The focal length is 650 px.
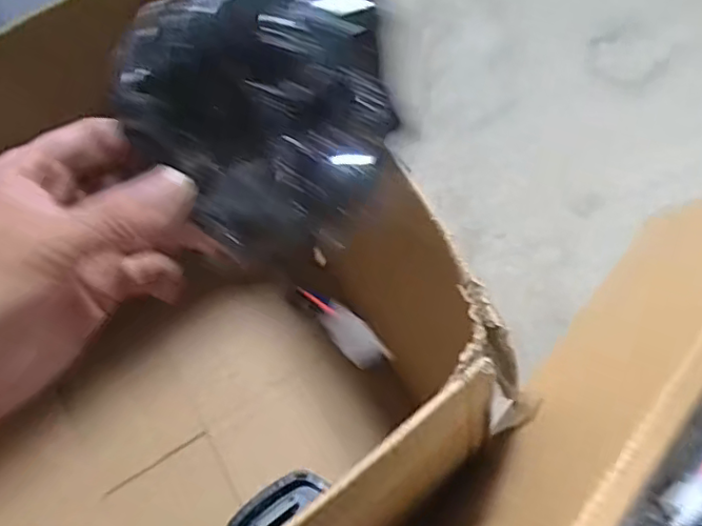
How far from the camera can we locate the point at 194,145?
0.272 m

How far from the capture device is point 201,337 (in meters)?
0.788

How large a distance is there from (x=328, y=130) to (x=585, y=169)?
687 millimetres

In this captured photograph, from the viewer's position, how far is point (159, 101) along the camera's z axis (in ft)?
0.860

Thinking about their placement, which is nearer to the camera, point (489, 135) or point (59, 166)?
point (59, 166)

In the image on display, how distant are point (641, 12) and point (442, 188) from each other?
0.444m

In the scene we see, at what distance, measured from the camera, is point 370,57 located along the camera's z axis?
269mm

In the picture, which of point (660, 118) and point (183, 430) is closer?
point (183, 430)

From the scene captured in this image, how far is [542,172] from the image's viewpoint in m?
0.879

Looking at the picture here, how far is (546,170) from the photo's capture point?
877 millimetres

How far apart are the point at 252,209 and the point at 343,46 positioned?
79 mm

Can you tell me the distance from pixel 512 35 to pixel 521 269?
0.407 metres

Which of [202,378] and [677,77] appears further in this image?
[677,77]

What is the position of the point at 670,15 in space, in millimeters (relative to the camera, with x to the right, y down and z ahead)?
(498, -385, 960)

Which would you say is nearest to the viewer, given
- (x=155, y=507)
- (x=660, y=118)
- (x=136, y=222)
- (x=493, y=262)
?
(x=136, y=222)

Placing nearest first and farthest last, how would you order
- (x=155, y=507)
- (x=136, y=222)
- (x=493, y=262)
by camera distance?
(x=136, y=222), (x=155, y=507), (x=493, y=262)

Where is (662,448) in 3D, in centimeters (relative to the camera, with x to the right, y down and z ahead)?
(16.1, 9.6, 32.9)

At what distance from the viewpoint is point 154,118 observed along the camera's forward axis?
265 millimetres

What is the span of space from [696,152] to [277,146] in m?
0.775

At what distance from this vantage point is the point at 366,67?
0.270m

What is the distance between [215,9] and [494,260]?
59.7 centimetres

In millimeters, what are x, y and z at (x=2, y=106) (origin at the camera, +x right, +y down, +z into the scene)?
(-289, -131, 550)

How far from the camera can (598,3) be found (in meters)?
0.977
